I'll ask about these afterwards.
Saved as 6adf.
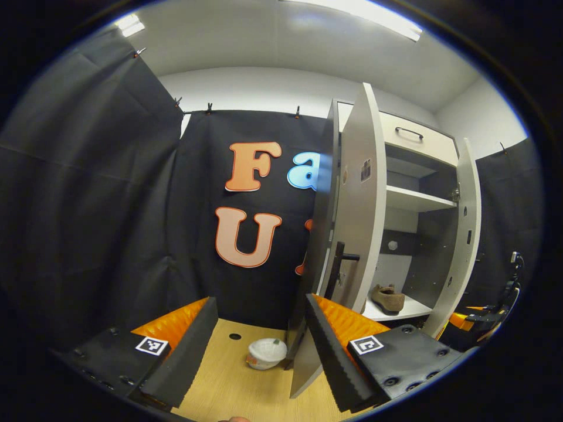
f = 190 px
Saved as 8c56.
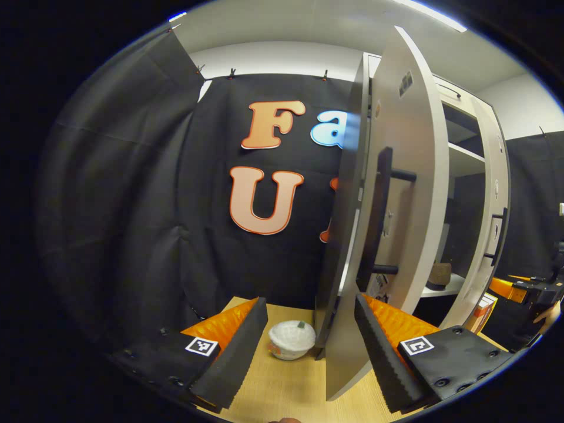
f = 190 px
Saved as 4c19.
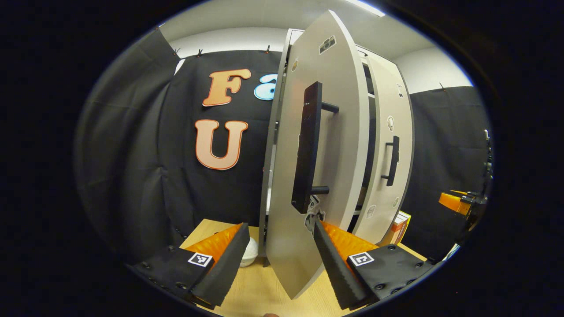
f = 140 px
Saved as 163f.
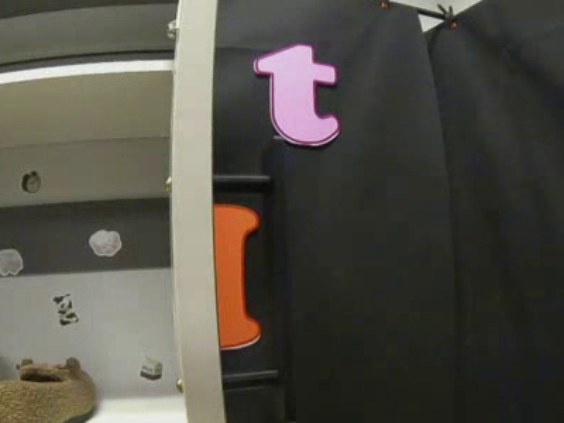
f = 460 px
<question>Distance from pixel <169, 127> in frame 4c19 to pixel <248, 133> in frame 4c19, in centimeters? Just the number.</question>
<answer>52.3</answer>
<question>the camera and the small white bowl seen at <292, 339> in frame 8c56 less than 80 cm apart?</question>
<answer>yes</answer>
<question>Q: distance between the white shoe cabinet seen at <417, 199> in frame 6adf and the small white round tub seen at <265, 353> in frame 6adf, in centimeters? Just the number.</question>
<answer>81.1</answer>
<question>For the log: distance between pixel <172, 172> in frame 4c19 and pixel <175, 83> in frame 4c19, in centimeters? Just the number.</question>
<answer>67.2</answer>
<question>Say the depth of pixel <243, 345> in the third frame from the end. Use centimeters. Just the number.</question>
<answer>8.2</answer>
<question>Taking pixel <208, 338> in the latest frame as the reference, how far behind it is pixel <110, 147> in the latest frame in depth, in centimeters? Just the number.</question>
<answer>55.9</answer>
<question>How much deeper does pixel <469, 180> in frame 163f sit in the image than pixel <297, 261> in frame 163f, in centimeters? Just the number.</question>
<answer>15.6</answer>
